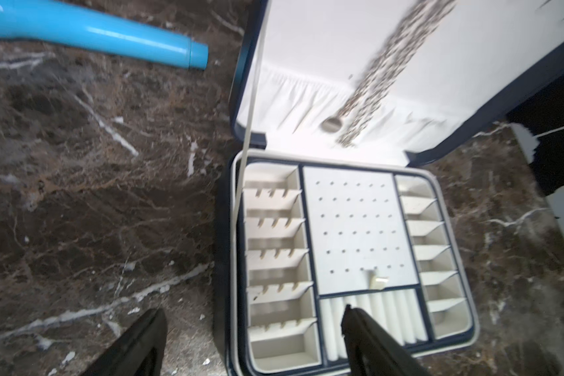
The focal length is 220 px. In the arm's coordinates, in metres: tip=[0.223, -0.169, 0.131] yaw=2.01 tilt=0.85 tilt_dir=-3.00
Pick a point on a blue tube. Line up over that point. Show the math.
Blue tube: pixel (51, 21)
Where the gripper would land: (225, 301)
Error right in the picture ≈ -0.169 m
Error up in the picture ≈ 0.228 m
Picture right, in the arm's axes = (cos(yaw), sin(yaw)) = (cos(2.01), sin(2.01)) = (-0.425, 0.905)
Picture up, in the arm's axes = (-sin(yaw), cos(yaw)) = (-0.905, -0.425)
Move = error right · picture right + error up · picture up = -0.169 · (-0.425, 0.905) + 0.228 · (-0.905, -0.425) = (-0.135, -0.250) m
New position = tip + move = (0.223, -0.169) + (-0.135, -0.250) = (0.088, -0.419) m
Distance to move = √((-0.135)² + (-0.250)²) = 0.284 m
Already lined up (within 0.02 m)? 0.284 ≥ 0.02, so no
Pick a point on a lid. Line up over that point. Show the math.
Lid: pixel (501, 47)
Where the gripper would land: (225, 301)
Error right in the picture ≈ 0.195 m
Error up in the picture ≈ 0.175 m
Picture right, in the arm's axes = (cos(yaw), sin(yaw)) = (cos(2.01), sin(2.01)) = (-0.425, 0.905)
Picture up, in the arm's axes = (-sin(yaw), cos(yaw)) = (-0.905, -0.425)
Move = error right · picture right + error up · picture up = 0.195 · (-0.425, 0.905) + 0.175 · (-0.905, -0.425) = (-0.241, 0.102) m
New position = tip + move = (0.223, -0.169) + (-0.241, 0.102) = (-0.018, -0.067) m
Distance to move = √((-0.241)² + 0.102²) = 0.262 m
Already lined up (within 0.02 m)? 0.262 ≥ 0.02, so no
